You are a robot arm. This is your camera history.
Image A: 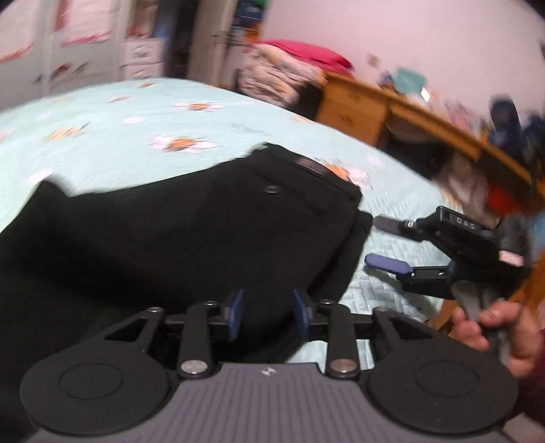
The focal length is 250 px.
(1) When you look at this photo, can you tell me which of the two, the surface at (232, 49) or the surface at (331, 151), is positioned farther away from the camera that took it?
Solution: the surface at (232, 49)
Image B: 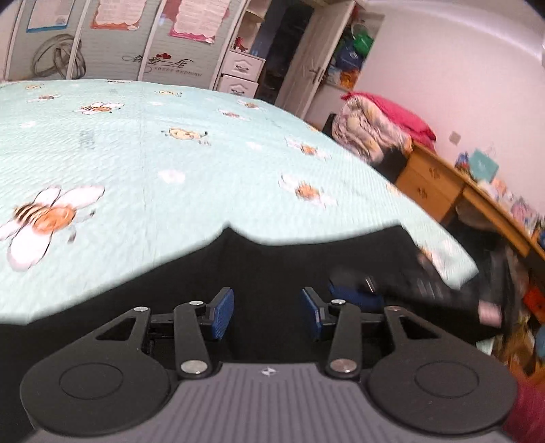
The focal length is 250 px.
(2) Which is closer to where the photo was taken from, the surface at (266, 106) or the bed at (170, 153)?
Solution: the bed at (170, 153)
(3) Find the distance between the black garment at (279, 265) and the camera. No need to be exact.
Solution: 32cm
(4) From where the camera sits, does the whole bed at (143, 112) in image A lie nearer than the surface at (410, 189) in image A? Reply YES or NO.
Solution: NO
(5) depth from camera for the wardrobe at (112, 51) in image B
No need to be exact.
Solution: 149cm
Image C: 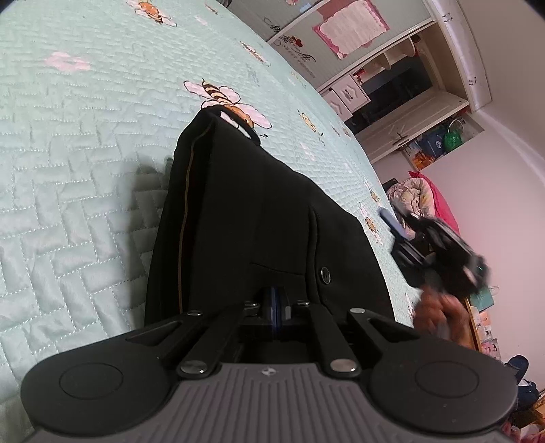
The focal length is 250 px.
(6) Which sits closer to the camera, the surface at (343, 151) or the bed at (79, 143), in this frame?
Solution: the bed at (79, 143)
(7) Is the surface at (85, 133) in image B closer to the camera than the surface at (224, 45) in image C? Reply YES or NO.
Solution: YES
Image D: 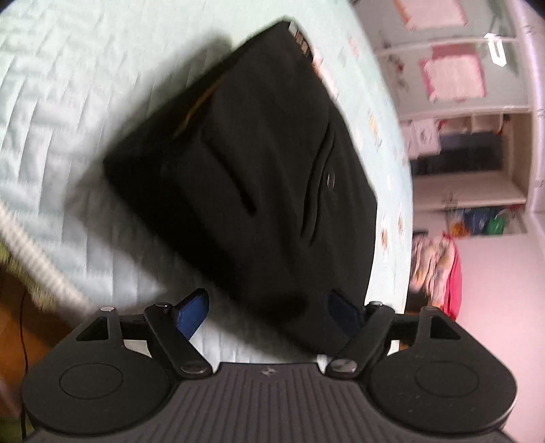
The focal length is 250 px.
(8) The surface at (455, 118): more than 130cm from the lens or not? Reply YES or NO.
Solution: YES
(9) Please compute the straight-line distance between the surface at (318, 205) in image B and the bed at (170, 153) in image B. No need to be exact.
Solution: 36cm
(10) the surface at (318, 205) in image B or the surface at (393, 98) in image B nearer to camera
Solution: the surface at (318, 205) in image B
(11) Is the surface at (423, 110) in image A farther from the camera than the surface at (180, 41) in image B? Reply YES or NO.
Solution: NO
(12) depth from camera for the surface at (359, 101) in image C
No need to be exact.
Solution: 238cm
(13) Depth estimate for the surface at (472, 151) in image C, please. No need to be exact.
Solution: 212cm
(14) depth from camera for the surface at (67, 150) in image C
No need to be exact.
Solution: 14cm
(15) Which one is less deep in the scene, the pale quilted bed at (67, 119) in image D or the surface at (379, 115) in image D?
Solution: the pale quilted bed at (67, 119) in image D
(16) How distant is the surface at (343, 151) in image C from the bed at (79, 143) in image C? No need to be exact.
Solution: 101cm
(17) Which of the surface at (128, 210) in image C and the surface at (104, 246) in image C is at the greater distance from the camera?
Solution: the surface at (128, 210) in image C
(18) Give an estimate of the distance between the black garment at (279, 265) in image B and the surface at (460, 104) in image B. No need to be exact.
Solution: 225cm
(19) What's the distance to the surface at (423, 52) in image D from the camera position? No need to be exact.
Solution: 159cm
